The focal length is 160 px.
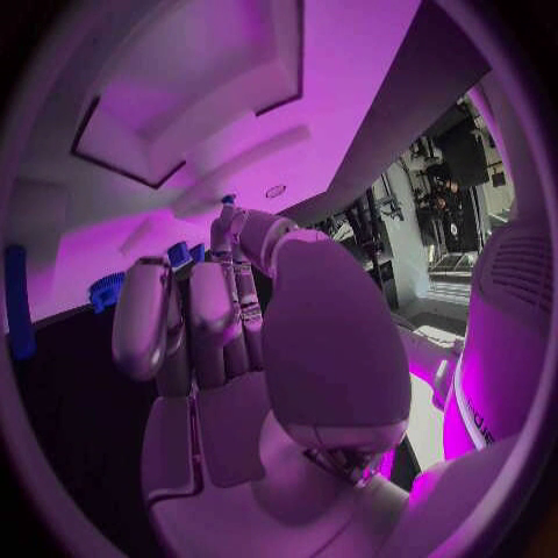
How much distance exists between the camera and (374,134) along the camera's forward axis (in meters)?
0.112

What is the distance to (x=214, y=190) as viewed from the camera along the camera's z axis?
100 millimetres

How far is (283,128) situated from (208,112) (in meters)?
0.058

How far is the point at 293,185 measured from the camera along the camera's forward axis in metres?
0.160

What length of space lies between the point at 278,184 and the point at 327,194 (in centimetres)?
17.7

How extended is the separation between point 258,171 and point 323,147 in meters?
0.059

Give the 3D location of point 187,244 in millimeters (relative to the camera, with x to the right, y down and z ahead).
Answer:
(-104, -33, 170)

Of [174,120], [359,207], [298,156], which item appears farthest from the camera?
[359,207]

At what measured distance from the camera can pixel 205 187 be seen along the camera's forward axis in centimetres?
9.5

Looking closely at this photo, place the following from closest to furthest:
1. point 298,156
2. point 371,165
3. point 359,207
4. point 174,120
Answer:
point 174,120 → point 298,156 → point 371,165 → point 359,207

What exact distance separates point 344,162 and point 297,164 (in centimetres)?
8.7

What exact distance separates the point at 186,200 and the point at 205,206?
19mm

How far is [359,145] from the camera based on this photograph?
13.0 centimetres

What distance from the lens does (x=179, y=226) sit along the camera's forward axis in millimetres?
125

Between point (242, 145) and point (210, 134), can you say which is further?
point (242, 145)

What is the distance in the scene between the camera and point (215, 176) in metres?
0.092

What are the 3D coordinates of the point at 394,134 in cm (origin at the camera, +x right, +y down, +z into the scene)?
(13.5, -13.0, 11.6)

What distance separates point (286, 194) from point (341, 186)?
5.72 inches

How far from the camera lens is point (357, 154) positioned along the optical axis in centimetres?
14.8

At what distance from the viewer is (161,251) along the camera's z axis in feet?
0.478

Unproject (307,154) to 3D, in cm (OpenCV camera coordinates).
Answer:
(2.7, -8.0, 11.0)

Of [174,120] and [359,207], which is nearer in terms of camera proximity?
[174,120]

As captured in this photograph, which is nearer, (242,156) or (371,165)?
(242,156)
